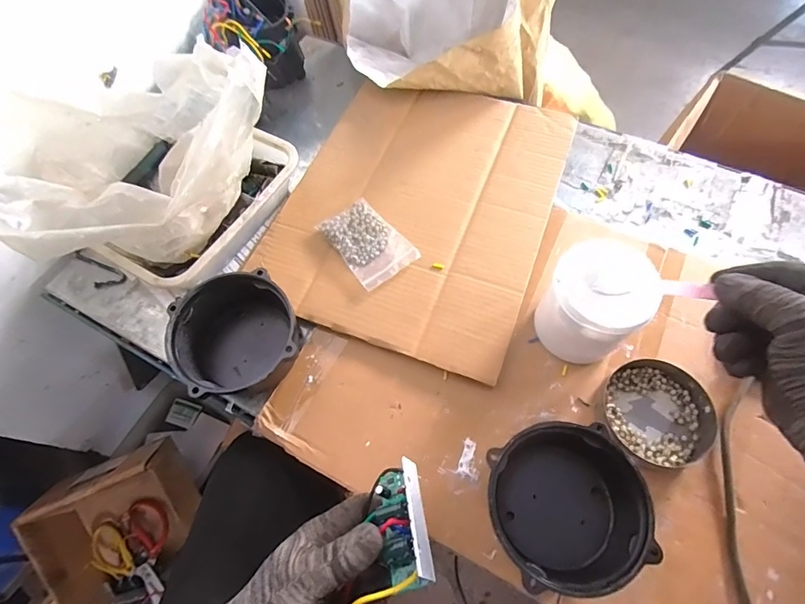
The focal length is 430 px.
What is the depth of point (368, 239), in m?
0.543
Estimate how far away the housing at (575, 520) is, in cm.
38.6
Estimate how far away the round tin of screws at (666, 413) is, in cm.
44.9
